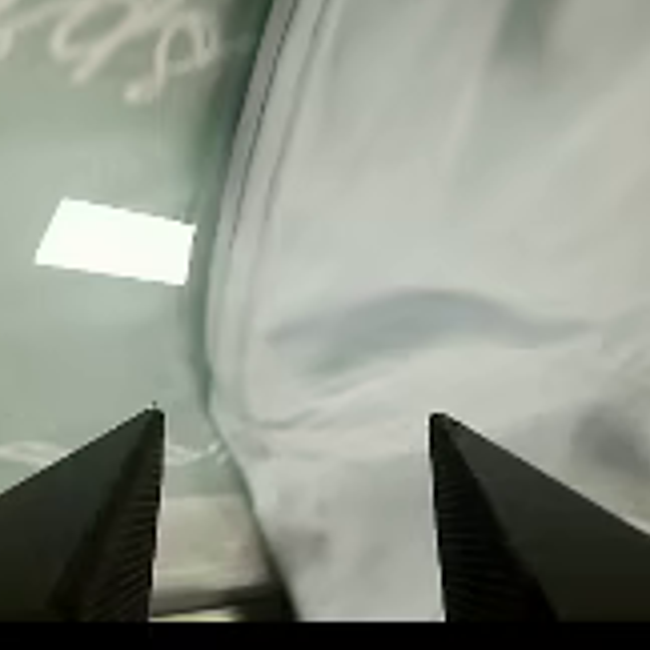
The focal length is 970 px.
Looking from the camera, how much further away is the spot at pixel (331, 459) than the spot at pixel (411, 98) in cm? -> 7.6
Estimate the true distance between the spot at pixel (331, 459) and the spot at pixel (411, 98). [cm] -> 12.0
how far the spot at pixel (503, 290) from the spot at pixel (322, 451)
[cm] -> 7.1
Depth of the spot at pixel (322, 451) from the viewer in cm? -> 28.6
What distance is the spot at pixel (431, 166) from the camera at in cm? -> 23.3
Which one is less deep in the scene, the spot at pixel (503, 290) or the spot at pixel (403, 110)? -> spot at pixel (403, 110)
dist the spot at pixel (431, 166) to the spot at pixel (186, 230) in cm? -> 6.4
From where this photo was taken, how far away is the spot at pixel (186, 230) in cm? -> 20.5
